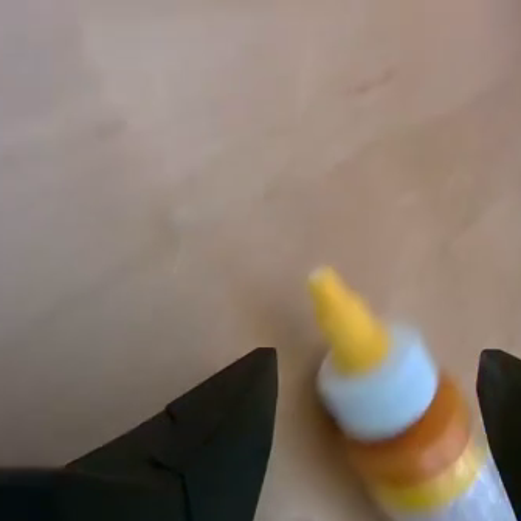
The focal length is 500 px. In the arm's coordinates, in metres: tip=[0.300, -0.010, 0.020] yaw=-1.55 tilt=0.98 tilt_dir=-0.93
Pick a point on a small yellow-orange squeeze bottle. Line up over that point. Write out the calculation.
Small yellow-orange squeeze bottle: pixel (407, 427)
Spot straight below the gripper: (332, 371)
Offset right in the image ≈ 0.018 m
Offset up in the image ≈ -0.014 m
Image right, in the arm's axes = (cos(yaw), sin(yaw)) = (cos(-1.55), sin(-1.55)) = (0.021, -1.000)
Image up, in the arm's axes = (-sin(yaw), cos(yaw)) = (1.000, 0.021)
Move = offset right × image right + offset up × image up = 0.018 × (0.021, -1.000) + (-0.014) × (1.000, 0.021) = (-0.014, -0.018) m
Goal = tip + move = (0.300, -0.010) + (-0.014, -0.018) = (0.286, -0.028) m
Distance to move = √((-0.014)² + (-0.018)²) = 0.023 m
Lined up to begin with (within 0.02 m)? 0.023 ≥ 0.02, so no
